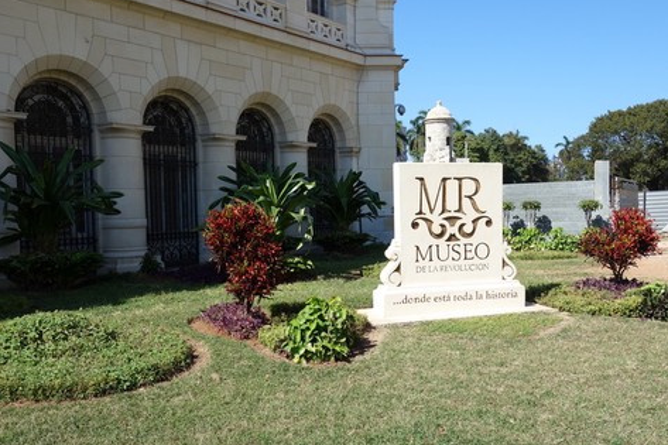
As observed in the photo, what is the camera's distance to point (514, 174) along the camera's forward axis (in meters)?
61.5

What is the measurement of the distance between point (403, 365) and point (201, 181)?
9.55m

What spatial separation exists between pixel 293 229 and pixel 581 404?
12.1 m

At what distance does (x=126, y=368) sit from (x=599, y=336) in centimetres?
520

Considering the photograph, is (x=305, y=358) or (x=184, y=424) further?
(x=305, y=358)

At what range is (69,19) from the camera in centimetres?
1193

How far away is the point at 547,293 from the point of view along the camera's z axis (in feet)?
31.8

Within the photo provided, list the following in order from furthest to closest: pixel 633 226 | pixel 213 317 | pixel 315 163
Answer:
pixel 315 163 > pixel 633 226 > pixel 213 317

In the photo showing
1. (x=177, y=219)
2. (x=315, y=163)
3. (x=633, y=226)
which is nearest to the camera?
(x=633, y=226)

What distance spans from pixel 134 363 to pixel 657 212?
93.7ft

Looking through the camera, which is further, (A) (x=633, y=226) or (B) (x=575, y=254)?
(B) (x=575, y=254)

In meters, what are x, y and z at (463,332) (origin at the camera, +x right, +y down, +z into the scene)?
(1.58, 1.34, 7.64)

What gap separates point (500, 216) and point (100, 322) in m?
5.48

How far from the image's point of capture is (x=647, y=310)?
8.31 meters

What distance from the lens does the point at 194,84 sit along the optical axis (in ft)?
46.6

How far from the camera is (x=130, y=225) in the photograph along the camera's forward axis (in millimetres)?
12884

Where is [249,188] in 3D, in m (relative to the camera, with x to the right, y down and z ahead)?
(-1.59, -0.64, 12.08)

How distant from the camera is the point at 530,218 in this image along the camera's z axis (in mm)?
24810

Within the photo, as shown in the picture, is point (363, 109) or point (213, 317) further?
point (363, 109)

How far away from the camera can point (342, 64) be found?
1823 centimetres

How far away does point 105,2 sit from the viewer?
12.5m

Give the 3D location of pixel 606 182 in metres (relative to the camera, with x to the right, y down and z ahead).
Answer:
(9.94, -1.44, 22.96)

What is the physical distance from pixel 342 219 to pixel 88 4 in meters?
7.40
